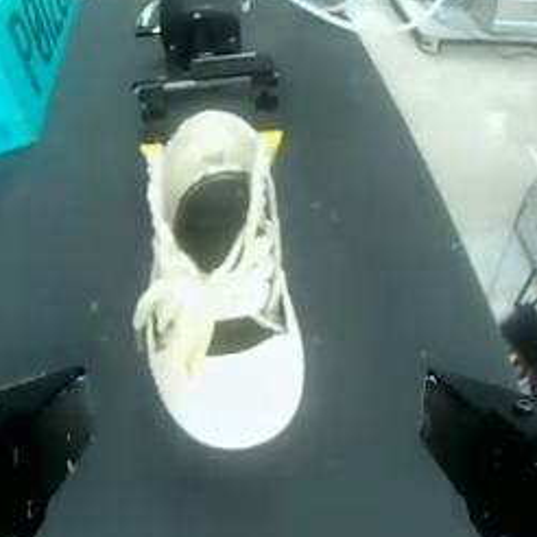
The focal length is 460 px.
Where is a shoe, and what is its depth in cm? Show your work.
Pixel: (212, 319)
Edge pixels: (144, 292), (282, 271)
Size in the image = √((282 - 144)² + (292 - 271)²) = 140 px
True size ≈ 8.1 cm
Depth = focal length · true size / size in the image = 460 · 8.1 / 140 = 26.6 cm
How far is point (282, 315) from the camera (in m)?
0.268
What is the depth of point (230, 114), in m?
0.398
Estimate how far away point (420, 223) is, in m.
0.360
